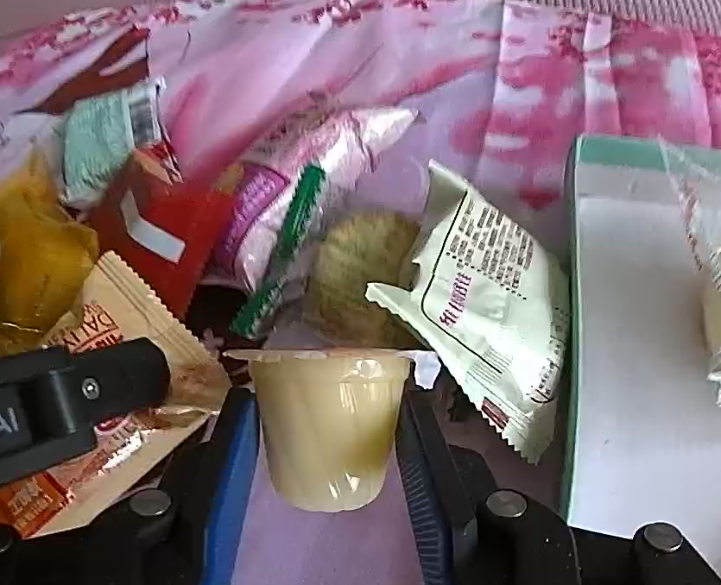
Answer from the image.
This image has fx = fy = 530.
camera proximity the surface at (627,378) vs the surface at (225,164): surface at (627,378)
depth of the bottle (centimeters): Not visible
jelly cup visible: Yes
